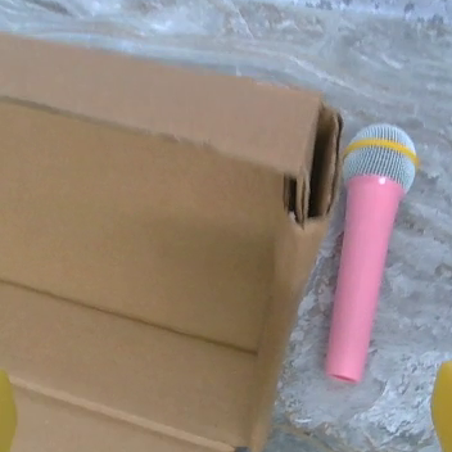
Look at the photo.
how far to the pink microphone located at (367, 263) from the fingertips Around 238 millimetres, I'd say.
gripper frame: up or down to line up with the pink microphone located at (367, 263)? You'd move down.
